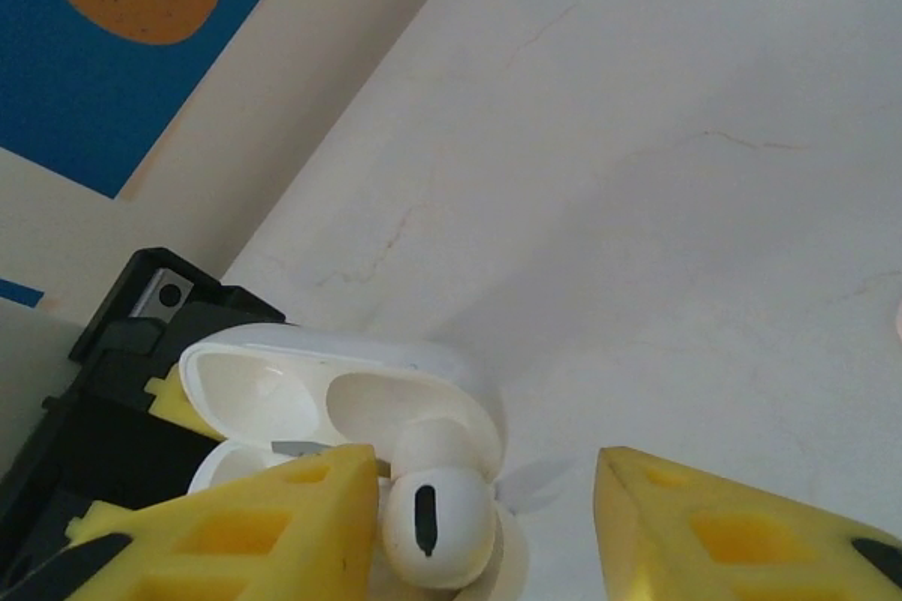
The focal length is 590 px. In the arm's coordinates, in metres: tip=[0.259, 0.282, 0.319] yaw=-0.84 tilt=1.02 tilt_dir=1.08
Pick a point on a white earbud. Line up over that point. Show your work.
White earbud: at (433, 517)
Where the gripper would land: (746, 535)
Error right in the picture ≈ -0.006 m
Error up in the picture ≈ -0.007 m (measured parallel to the ground, though from here the point appears above the landing spot)
Picture right, in the arm's axes = (cos(yaw), sin(yaw)) = (cos(-0.84), sin(-0.84)) = (0.667, -0.745)
Picture up, in the arm's axes = (-sin(yaw), cos(yaw)) = (0.745, 0.667)
Move = error right * picture right + error up * picture up = -0.006 * (0.667, -0.745) + (-0.007) * (0.745, 0.667) = (-0.009, 0.000) m
New position = tip + move = (0.259, 0.282) + (-0.009, 0.000) = (0.250, 0.282) m
Length of the move = sqrt((-0.009)^2 + 0.000^2) = 0.009 m
Lined up before the move (within 0.02 m)? 0.009 < 0.02, so yes
